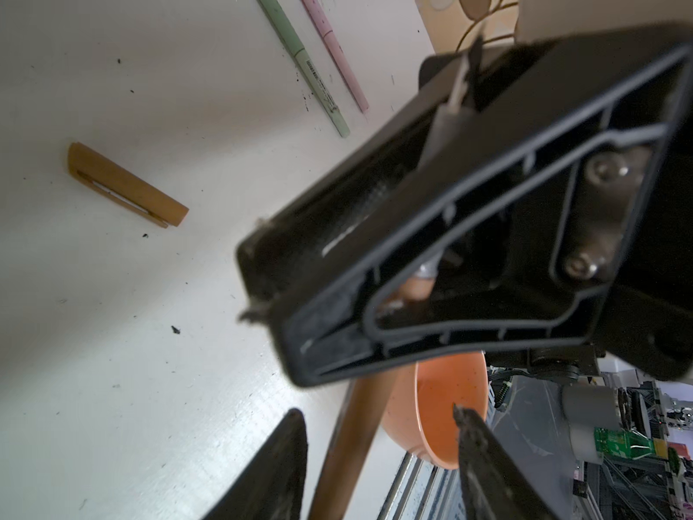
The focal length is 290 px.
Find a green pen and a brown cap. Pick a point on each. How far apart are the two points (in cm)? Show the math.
Green pen: pixel (303, 67), depth ~ 27.7 cm
Brown cap: pixel (124, 184), depth ~ 16.2 cm
Difference across the image ~ 14.8 cm
Depth difference = 27.7 - 16.2 = 11.5 cm
Total distance = sqrt(difference across the image**2 + depth difference**2) = sqrt(14.8**2 + 11.5**2) = 18.7 cm
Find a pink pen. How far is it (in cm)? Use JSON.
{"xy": [334, 54], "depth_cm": 31.1}
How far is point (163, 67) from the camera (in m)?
0.195
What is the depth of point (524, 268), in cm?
7.4
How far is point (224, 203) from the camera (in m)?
0.208
